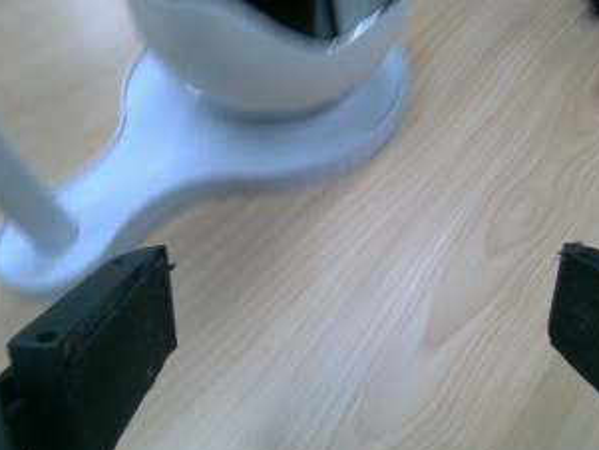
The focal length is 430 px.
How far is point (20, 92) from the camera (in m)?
0.277
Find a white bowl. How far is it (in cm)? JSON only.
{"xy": [263, 70], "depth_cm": 17.7}
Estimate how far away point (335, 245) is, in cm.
20.3
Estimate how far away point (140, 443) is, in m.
0.158
